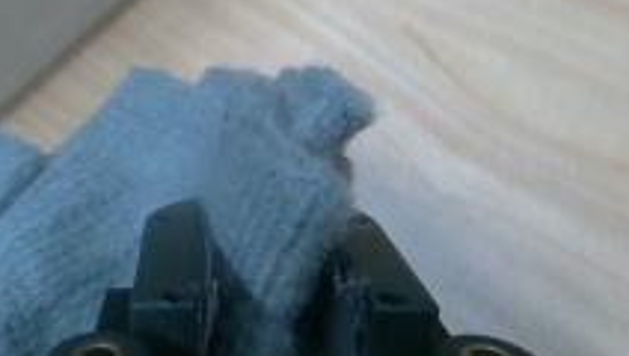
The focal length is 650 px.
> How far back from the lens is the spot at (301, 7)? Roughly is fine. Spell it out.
Twenty-six centimetres.
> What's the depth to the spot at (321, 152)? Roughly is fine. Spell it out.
Twelve centimetres.
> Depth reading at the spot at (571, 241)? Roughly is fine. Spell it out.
Nineteen centimetres.
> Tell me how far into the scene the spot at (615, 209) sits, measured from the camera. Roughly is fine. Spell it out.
Twenty centimetres.
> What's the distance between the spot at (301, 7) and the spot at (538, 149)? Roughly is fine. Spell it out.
Ten centimetres.
